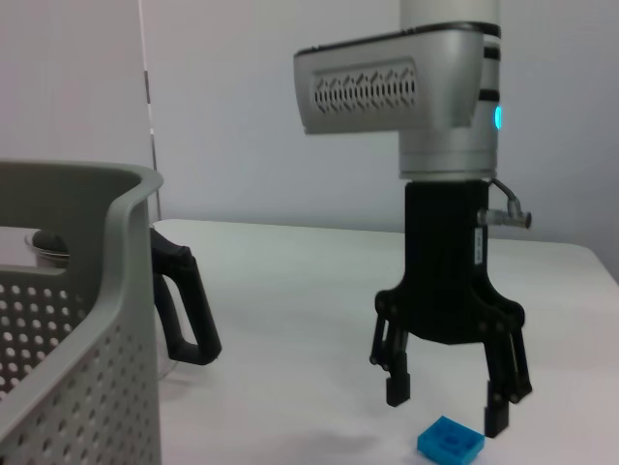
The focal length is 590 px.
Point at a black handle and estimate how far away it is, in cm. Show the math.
Position in the image: (172, 261)
Edges: (165, 238), (199, 364)
Apparent size = √((199 − 165)² + (364 − 238)²) = 131 px
Physical size ≈ 10.0 cm
Distance = focal length × physical size ÷ apparent size = 590 × 10.0 ÷ 131 = 45.0 cm
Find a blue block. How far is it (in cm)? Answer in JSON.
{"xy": [448, 443], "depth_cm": 37.9}
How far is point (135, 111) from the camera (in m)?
0.796
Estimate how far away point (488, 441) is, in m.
0.397
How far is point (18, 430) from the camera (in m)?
0.177
